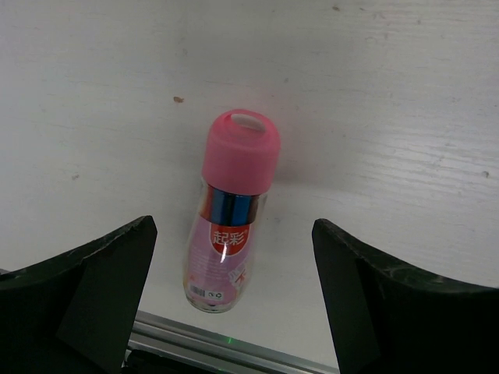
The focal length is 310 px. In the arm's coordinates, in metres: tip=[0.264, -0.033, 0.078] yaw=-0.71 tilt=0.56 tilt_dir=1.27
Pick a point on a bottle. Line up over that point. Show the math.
Bottle: at (230, 206)
Going straight down, the gripper lands at: (246, 201)
Error right in the picture ≈ -0.009 m
Error up in the picture ≈ -0.002 m
Picture right, in the arm's axes = (cos(yaw), sin(yaw)) = (cos(-0.71), sin(-0.71)) = (0.758, -0.652)
Picture up, in the arm's axes = (-sin(yaw), cos(yaw)) = (0.652, 0.758)
Move = error right × picture right + error up × picture up = -0.009 × (0.758, -0.652) + (-0.002) × (0.652, 0.758) = (-0.008, 0.004) m
New position = tip + move = (0.264, -0.033) + (-0.008, 0.004) = (0.256, -0.029) m
Length of the move = √((-0.008)² + 0.004²) = 0.009 m
Lined up to begin with (within 0.02 m)? 0.009 < 0.02, so yes
